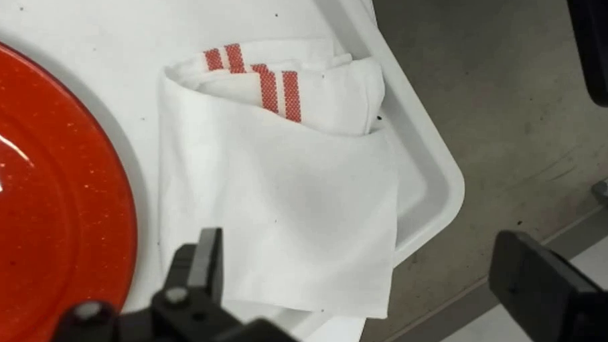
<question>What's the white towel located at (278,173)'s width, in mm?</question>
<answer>167 millimetres</answer>
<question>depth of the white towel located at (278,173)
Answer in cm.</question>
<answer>33.3 centimetres</answer>
